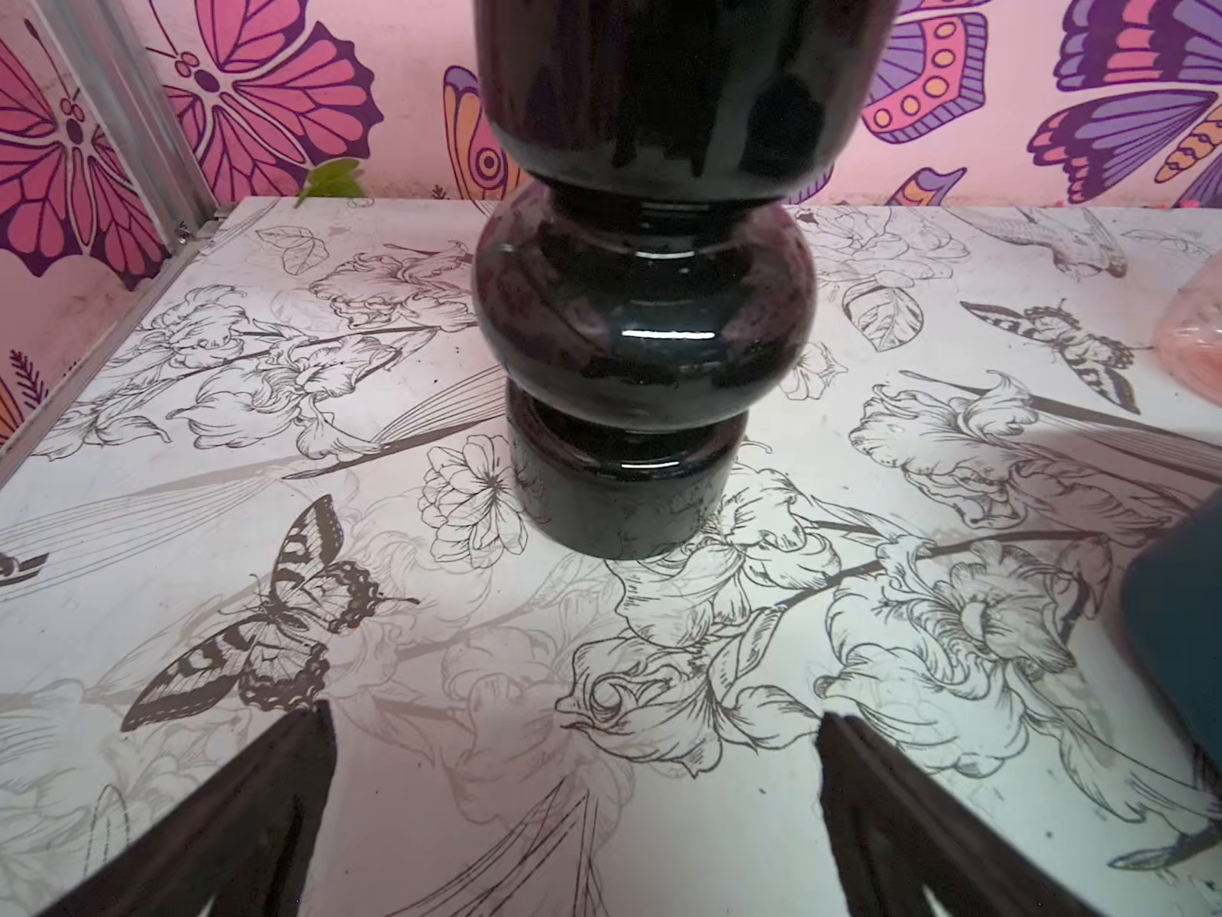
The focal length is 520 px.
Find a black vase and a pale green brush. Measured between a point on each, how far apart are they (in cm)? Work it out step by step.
Black vase: at (637, 409), depth ~ 12.8 cm
Pale green brush: at (332, 179), depth ~ 37.4 cm
Gap in the image plane ~ 25.8 cm
Depth gap = 37.4 - 12.8 = 24.6 cm
Straight-line distance = sqrt(gap in the image plane**2 + depth gap**2) = sqrt(25.8**2 + 24.6**2) = 35.6 cm
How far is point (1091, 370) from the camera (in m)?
0.26
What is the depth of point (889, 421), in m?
0.24
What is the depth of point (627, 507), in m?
0.17
